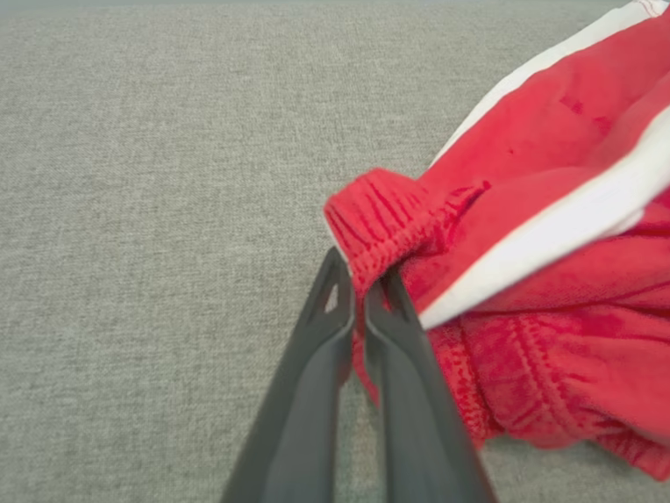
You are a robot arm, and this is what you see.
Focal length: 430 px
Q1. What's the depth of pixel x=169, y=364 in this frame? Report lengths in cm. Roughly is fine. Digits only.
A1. 13

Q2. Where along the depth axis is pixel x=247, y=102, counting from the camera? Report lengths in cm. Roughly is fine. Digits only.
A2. 19

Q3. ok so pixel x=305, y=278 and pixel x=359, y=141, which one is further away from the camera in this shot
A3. pixel x=359, y=141

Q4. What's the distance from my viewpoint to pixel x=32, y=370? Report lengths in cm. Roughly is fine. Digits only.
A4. 13

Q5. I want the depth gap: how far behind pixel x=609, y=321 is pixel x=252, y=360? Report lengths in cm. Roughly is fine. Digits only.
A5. 4

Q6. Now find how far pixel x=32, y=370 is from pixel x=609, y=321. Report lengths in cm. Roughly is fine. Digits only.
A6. 16

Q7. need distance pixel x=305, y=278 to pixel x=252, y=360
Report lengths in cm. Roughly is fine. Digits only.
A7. 3

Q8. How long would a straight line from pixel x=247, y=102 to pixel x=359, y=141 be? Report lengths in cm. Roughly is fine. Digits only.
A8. 6

